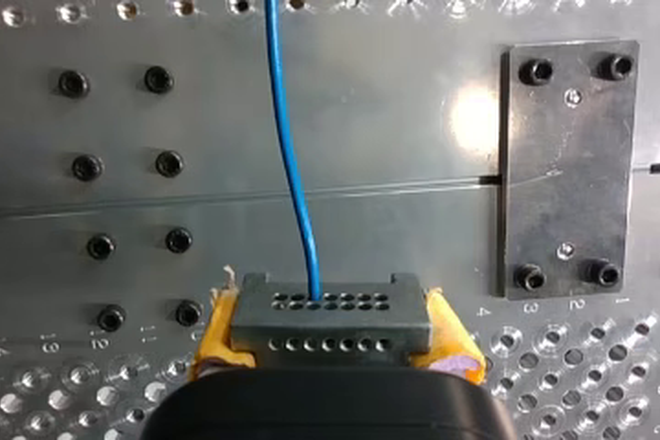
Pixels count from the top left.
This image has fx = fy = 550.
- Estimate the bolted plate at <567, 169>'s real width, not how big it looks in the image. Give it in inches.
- That'd be about 2.0 in.
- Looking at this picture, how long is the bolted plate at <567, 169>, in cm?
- It's 9.9 cm long.
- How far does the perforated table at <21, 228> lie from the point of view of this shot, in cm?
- Depth: 21.4 cm.
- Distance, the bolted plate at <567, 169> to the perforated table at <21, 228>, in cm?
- Close to 21.3 cm.
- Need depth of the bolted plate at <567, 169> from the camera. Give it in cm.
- The camera is 21.7 cm from the bolted plate at <567, 169>.
